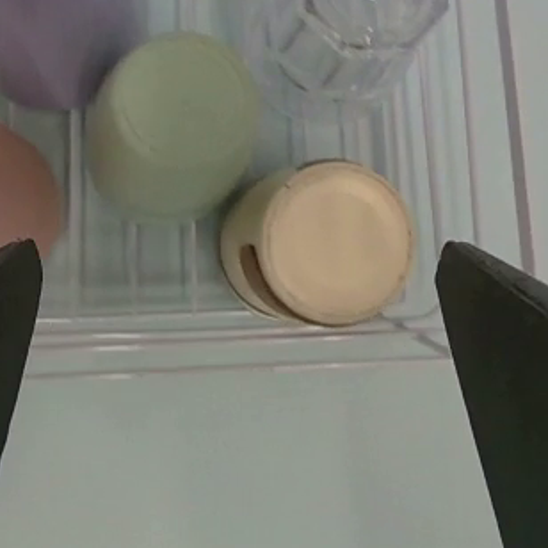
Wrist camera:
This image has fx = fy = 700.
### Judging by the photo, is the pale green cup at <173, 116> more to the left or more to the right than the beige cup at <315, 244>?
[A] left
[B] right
A

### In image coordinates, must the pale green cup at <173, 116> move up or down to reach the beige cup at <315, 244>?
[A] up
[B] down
B

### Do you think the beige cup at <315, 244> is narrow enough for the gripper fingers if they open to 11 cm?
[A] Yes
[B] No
A

